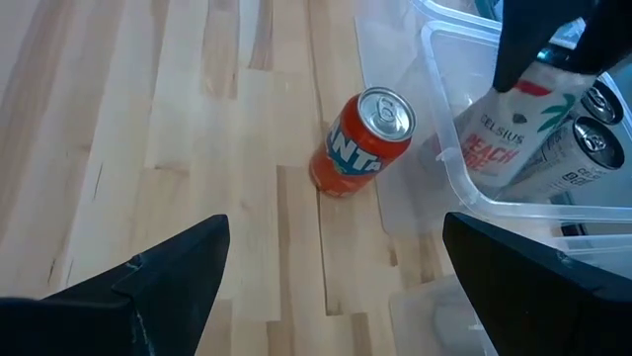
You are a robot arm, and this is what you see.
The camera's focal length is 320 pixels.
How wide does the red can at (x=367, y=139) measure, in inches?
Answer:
2.3 inches.
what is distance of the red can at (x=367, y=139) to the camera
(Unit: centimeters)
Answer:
25.7 centimeters.
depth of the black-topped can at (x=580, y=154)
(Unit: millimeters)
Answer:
273 millimeters.
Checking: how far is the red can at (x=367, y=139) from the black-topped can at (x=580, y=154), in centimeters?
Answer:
18.7 centimeters.
